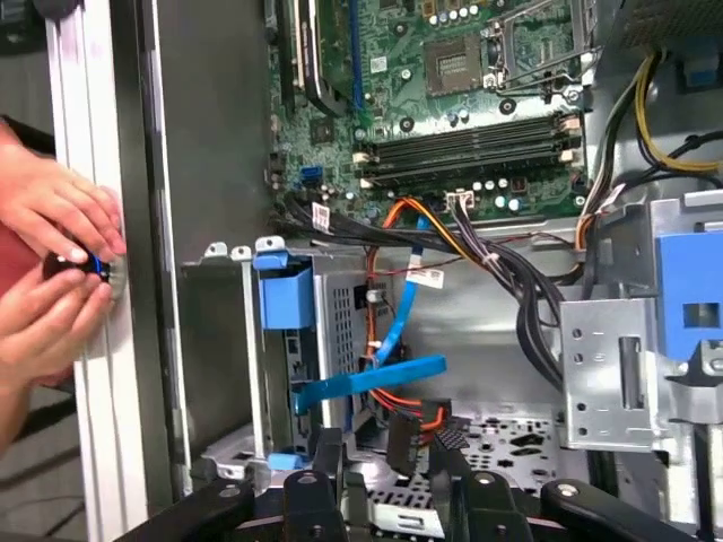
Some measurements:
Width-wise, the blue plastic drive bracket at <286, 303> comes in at 28 mm.
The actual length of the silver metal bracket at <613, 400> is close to 60 mm.
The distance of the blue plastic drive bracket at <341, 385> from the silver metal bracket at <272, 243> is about 90 mm.
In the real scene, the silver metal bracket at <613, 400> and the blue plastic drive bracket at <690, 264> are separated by 59 mm, point to point.
